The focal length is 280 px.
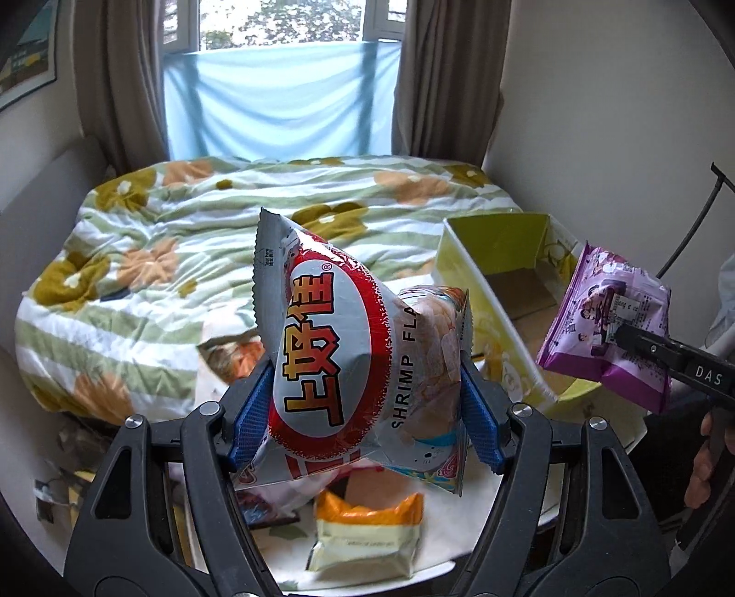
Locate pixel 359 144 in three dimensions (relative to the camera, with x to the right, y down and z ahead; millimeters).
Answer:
(-46, -789, 1500)

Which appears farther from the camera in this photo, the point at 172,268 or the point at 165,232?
the point at 165,232

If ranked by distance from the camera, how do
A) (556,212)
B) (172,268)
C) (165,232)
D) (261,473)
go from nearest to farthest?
(261,473)
(172,268)
(165,232)
(556,212)

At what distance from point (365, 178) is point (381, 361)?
1.06 meters

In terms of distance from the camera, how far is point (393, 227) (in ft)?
2.98

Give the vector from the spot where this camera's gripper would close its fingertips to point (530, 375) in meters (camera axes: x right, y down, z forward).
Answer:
(0.170, 0.064, 0.119)

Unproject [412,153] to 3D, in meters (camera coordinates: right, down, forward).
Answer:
(0.246, -0.704, 1.432)

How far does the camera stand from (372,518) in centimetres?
20.0

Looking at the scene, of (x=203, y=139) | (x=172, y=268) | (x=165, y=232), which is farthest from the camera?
(x=203, y=139)

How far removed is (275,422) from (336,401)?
22mm

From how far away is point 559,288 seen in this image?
46.0 cm

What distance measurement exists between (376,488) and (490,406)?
0.28 meters

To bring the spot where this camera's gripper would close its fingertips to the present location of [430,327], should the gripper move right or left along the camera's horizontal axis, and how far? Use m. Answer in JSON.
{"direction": "right", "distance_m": 0.022}

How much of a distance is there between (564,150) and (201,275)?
1.42 meters

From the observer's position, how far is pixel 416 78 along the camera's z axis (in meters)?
1.10

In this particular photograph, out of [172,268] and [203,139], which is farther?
[203,139]

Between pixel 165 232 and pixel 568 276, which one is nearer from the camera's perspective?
pixel 568 276

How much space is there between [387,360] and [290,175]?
44.88 inches

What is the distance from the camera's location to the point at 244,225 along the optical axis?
876 millimetres

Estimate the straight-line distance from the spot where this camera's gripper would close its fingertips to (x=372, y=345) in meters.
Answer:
0.05

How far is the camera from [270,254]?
104 mm

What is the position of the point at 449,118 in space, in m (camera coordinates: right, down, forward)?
(0.462, -0.915, 1.354)

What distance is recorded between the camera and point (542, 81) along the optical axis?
2.796ft

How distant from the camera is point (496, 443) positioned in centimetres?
6.3

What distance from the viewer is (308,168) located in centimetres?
110.9

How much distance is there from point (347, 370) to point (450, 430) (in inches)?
1.86

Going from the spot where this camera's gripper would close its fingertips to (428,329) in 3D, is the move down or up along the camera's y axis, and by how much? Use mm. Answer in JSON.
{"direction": "up", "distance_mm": 18}
